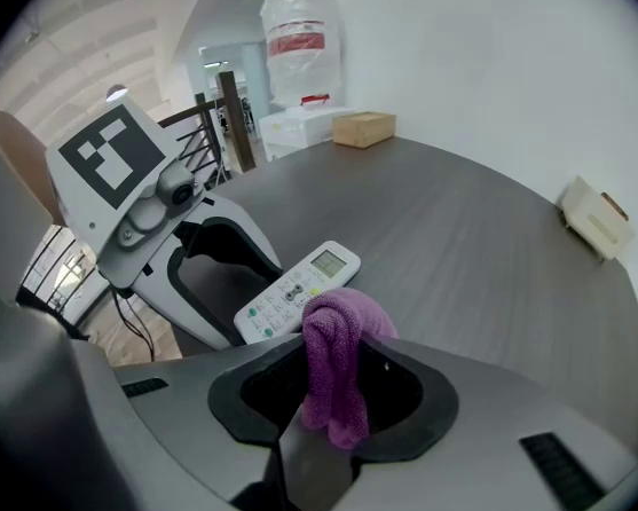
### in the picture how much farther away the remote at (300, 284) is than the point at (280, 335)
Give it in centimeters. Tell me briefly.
About 2.6 centimeters.

